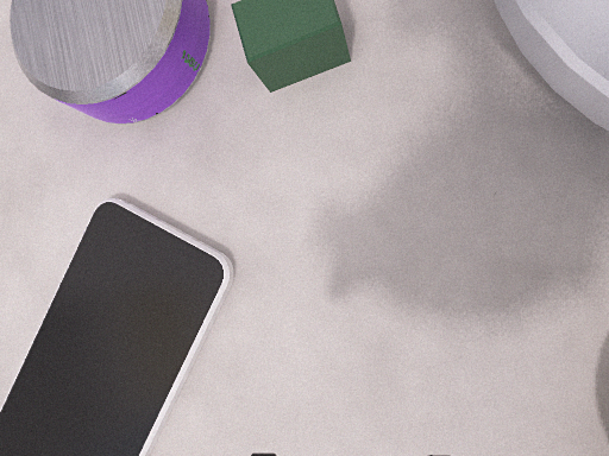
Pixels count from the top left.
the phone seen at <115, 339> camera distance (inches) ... 7.5
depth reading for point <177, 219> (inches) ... 7.8
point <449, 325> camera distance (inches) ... 6.6
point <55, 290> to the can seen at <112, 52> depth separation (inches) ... 1.5
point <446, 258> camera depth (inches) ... 6.6
